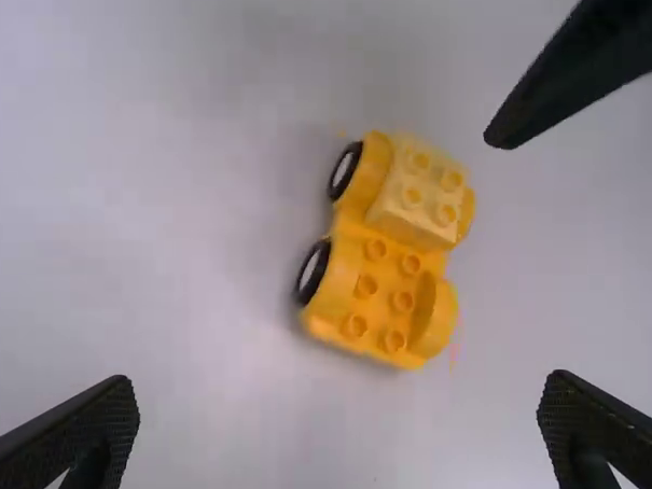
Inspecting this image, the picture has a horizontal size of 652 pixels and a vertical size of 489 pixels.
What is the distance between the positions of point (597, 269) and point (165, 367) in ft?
0.760

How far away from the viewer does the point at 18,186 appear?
0.474 ft

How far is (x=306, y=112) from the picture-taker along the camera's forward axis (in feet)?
0.640

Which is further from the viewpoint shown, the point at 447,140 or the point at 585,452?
the point at 447,140

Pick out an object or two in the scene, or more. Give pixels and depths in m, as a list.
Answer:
- paler yellow block (419, 192): 0.155 m

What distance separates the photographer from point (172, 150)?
6.59 inches

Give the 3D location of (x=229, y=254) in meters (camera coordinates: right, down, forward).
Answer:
(-0.037, 0.004, 0.163)

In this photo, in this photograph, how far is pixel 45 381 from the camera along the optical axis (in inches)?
5.17

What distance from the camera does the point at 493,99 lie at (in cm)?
24.5

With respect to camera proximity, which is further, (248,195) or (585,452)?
(248,195)

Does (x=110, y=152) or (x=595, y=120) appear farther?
(x=595, y=120)

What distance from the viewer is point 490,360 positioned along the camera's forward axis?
19.2cm

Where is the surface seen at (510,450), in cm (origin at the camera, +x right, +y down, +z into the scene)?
(8.1, 9.1, 18.2)

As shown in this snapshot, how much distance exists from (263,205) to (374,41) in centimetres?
11.7

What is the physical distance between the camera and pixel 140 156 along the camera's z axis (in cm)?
16.2

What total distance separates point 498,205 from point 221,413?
0.553 ft

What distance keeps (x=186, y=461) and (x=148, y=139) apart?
0.386 feet

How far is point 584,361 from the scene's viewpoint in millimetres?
212
